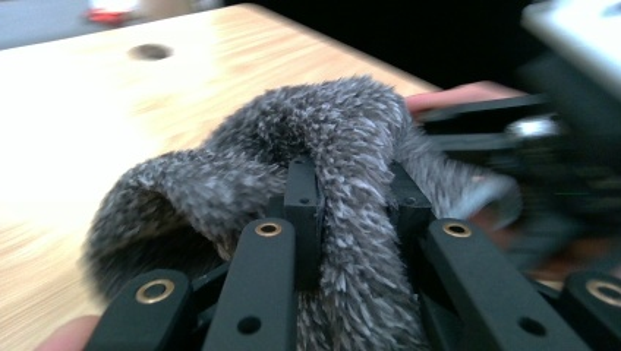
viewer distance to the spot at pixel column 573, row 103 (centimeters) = 10
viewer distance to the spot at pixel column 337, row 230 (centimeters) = 8
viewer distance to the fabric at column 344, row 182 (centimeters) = 9
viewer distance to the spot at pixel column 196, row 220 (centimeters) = 10
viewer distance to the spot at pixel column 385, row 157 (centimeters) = 9
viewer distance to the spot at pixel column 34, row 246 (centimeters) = 21
